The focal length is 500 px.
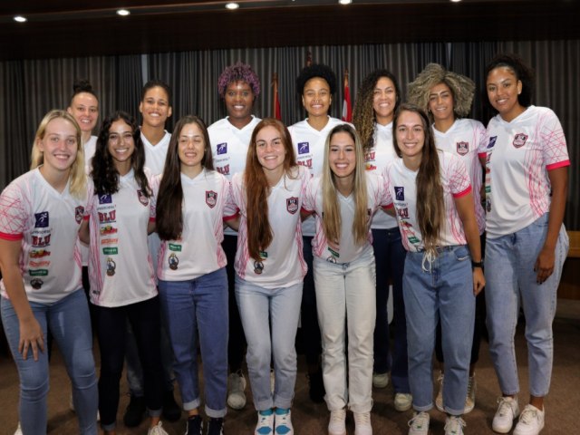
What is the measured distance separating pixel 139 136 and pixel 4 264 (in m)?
0.90

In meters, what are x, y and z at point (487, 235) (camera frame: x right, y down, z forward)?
(1.10, 0.10, 2.81)

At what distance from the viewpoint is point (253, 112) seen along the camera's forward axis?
5918mm

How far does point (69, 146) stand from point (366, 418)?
2.01 m

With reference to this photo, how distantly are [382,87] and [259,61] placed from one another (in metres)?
3.18

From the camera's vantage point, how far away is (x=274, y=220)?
8.48ft

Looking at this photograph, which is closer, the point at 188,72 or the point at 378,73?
the point at 378,73

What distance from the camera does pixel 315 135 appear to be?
3.15m

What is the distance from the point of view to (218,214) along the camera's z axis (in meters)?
2.61

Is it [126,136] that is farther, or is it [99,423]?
[99,423]

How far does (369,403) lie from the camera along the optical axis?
2.69m

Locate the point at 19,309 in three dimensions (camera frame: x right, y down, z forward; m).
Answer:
(-1.12, 0.38, 2.07)

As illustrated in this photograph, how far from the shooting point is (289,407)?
2.71m

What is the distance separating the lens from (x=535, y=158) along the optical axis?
104 inches

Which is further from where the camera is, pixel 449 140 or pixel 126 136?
pixel 449 140

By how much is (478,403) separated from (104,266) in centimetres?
237

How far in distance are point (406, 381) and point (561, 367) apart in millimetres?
1499

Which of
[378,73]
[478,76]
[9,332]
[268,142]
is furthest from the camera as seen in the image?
[478,76]

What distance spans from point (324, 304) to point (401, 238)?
558 millimetres

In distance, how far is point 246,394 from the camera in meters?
3.31

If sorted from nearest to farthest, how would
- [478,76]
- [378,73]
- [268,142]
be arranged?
[268,142], [378,73], [478,76]

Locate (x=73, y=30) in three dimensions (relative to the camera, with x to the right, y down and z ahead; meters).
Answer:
(-2.14, -1.86, 4.97)

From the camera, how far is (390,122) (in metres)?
3.15
